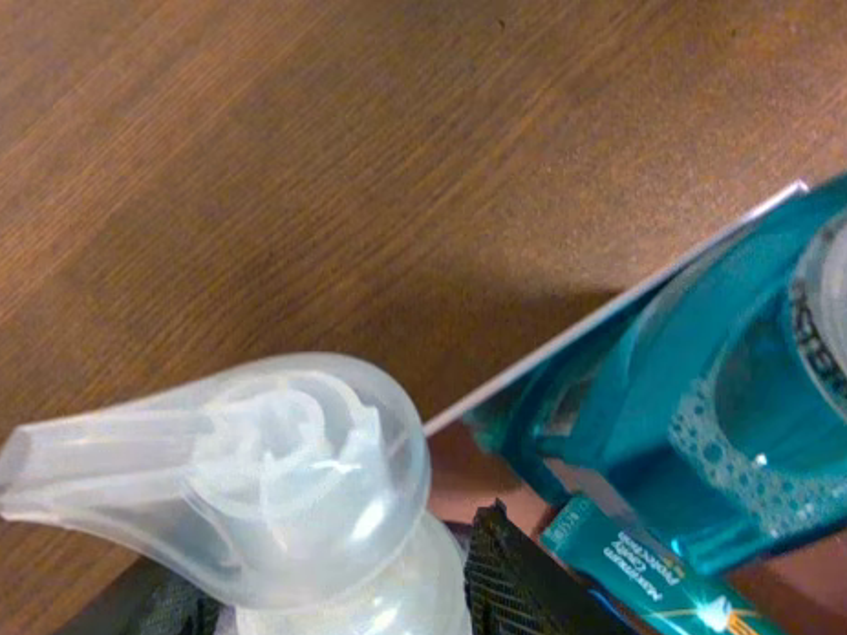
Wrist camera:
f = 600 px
[request] Assuming the toothpaste tube and the blue Listerine bottle at pixel [741, 418] were identical in real size, which would cover fewer pixels, the toothpaste tube or the blue Listerine bottle at pixel [741, 418]?
[reply] the toothpaste tube
[request] With a gradient filter shading the lower part of the frame, which of the blue Listerine bottle at pixel [741, 418] or the toothpaste tube receives heavier shading?
[reply] the toothpaste tube
[request] If the toothpaste tube were slid straight up to the top edge of the photo, would it still be in the left half?
[reply] no
